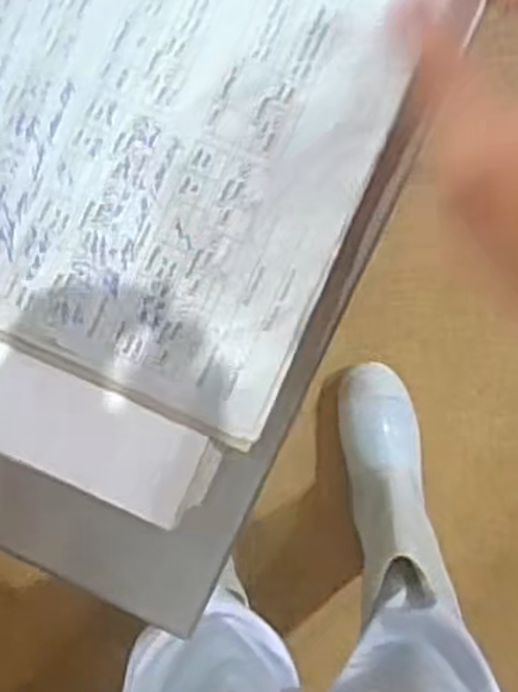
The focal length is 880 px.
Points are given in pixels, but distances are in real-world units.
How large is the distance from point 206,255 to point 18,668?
1086 millimetres

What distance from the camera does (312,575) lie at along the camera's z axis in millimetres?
1308

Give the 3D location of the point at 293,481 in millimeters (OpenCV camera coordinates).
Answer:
(46, 191, 1299)

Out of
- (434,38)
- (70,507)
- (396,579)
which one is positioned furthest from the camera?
(396,579)

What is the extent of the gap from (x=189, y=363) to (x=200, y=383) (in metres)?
0.01

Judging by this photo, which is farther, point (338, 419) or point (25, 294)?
point (338, 419)

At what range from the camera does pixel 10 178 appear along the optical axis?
0.39 m

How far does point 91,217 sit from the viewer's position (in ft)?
1.29

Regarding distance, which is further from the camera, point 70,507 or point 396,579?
point 396,579

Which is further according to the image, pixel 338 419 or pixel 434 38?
pixel 338 419

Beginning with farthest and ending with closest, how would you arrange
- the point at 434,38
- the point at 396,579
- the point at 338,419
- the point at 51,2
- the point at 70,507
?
1. the point at 338,419
2. the point at 396,579
3. the point at 70,507
4. the point at 51,2
5. the point at 434,38

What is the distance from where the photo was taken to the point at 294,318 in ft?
1.31

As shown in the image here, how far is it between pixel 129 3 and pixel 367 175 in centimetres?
13.4

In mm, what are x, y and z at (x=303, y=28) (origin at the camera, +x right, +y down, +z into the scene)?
(20, -142, 385)

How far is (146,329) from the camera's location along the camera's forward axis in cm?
40.1

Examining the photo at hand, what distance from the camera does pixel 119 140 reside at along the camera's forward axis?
0.39 metres

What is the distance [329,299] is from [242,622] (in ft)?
1.85

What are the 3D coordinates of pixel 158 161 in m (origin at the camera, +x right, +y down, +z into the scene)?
(-0.046, -0.085, 0.394)

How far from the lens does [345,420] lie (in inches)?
49.68

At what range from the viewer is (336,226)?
395mm

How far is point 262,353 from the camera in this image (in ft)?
1.31

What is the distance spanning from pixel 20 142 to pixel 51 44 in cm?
4.7

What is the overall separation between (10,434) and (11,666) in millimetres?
1016
